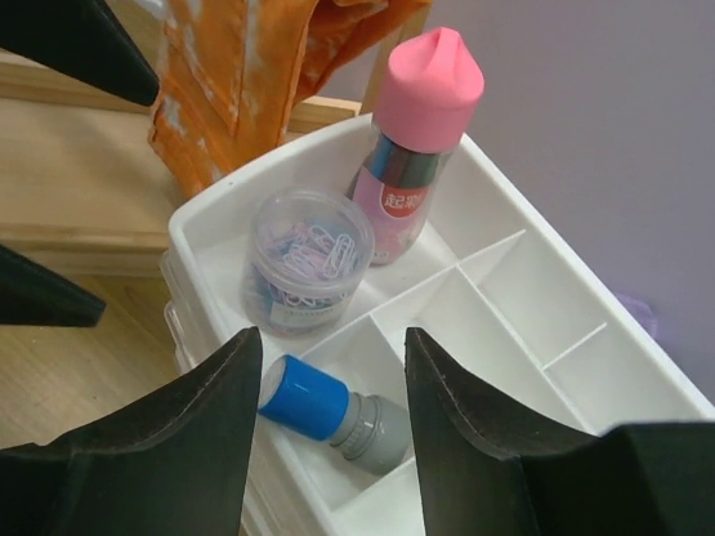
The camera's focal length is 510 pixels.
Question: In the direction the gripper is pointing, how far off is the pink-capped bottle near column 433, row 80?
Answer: 106 millimetres.

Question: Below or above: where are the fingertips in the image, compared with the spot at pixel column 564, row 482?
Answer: The fingertips appear above the spot at pixel column 564, row 482 in the image.

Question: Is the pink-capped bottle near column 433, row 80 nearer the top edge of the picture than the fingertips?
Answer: Yes.

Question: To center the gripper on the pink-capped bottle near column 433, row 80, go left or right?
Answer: Going by the photo, right.

